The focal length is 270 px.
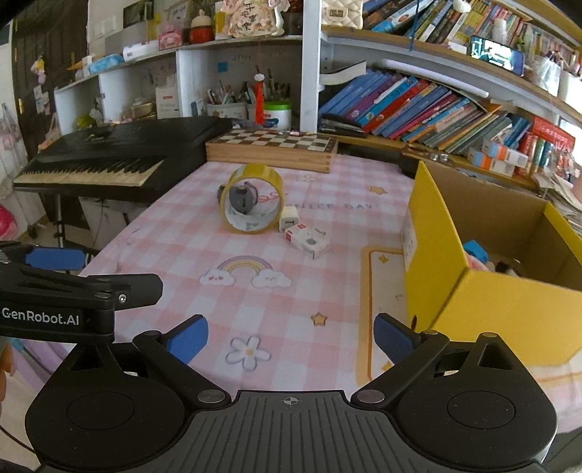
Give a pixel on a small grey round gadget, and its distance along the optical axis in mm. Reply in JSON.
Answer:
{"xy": [241, 198], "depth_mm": 385}

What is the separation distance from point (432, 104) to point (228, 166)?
1.779 feet

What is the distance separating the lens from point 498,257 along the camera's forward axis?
0.338 metres

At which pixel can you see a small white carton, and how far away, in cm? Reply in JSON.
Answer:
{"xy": [309, 241], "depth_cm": 33.8}

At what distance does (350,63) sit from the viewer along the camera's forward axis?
681 mm

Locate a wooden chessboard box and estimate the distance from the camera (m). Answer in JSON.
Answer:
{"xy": [272, 147], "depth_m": 0.526}

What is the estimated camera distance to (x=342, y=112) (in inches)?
25.45

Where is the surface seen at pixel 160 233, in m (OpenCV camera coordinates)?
(-0.191, -0.027, 0.361)

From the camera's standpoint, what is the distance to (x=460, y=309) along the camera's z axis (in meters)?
0.168

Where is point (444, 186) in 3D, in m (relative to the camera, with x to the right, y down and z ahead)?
(0.200, -0.086, 0.311)

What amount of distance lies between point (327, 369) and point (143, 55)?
994 mm

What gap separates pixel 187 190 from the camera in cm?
46.7

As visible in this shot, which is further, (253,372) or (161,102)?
(161,102)

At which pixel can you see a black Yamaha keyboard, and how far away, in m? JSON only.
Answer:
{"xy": [119, 153], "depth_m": 0.587}

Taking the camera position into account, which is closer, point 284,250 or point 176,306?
point 176,306

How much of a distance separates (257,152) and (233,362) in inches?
17.36

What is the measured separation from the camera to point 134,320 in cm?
24.2

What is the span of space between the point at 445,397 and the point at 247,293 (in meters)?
0.246

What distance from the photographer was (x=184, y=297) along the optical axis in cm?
27.3

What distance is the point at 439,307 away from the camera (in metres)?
0.179

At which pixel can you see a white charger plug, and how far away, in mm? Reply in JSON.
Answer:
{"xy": [288, 219], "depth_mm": 358}

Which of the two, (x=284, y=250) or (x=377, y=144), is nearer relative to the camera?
(x=284, y=250)

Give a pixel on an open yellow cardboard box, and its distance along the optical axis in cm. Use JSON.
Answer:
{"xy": [484, 302], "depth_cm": 15.8}
